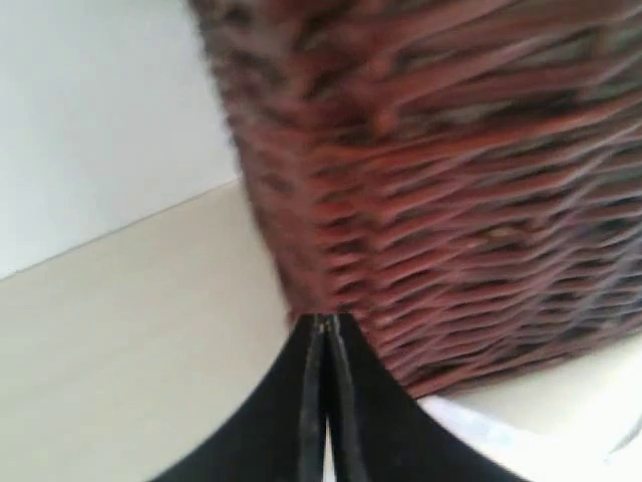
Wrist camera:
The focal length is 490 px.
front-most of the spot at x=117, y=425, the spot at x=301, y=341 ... the spot at x=301, y=341
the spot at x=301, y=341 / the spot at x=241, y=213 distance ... 11.2in
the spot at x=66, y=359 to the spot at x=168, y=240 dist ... 4.0in
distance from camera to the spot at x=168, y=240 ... 14.2in
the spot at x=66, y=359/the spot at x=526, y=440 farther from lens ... the spot at x=66, y=359
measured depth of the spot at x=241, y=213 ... 14.8in
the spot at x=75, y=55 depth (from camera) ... 10.8in
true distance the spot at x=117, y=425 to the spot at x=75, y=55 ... 8.0in
